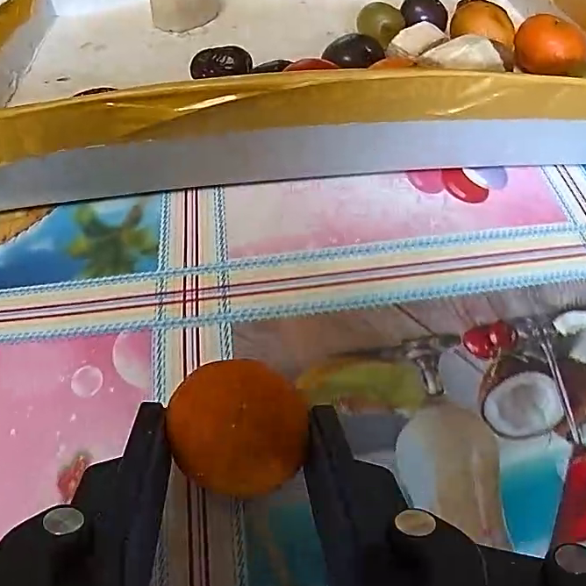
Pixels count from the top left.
> Tell me how wide the orange @ column 237, row 418 is. Answer in a sentence.
The real-world width of the orange @ column 237, row 418 is close to 3.1 centimeters.
> Using depth, how far is the yellow-rimmed tray @ column 261, row 125 from the orange @ column 237, row 418? Answer in a sentence.
A straight line from the yellow-rimmed tray @ column 261, row 125 to the orange @ column 237, row 418 would be 9.3 centimeters long.
> Which is further into the scene, the orange @ column 237, row 418 or the yellow-rimmed tray @ column 261, row 125? Answer in a sentence.
Depth comparison of the orange @ column 237, row 418 and the yellow-rimmed tray @ column 261, row 125: the farther is the yellow-rimmed tray.
